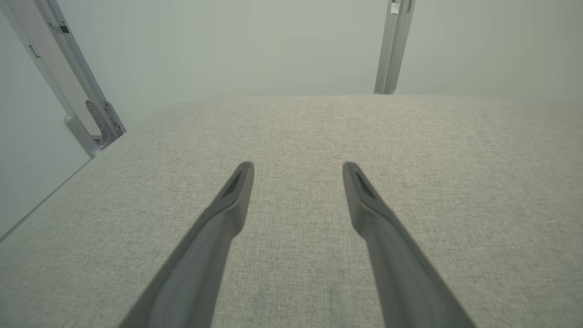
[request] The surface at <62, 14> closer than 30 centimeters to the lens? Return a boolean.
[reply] False
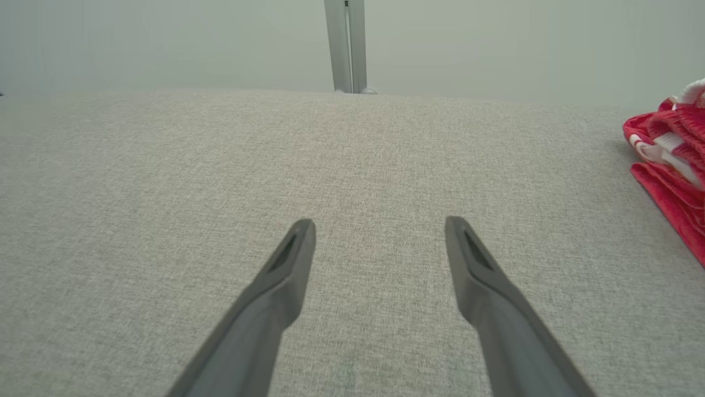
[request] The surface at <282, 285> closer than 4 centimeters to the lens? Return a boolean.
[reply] False
